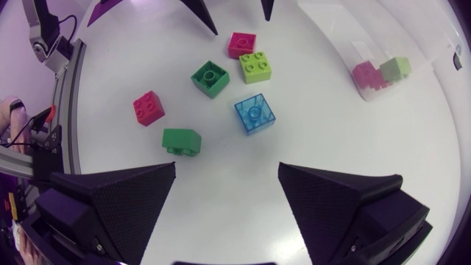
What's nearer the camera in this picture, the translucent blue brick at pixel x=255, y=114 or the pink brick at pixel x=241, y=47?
The translucent blue brick is nearer.
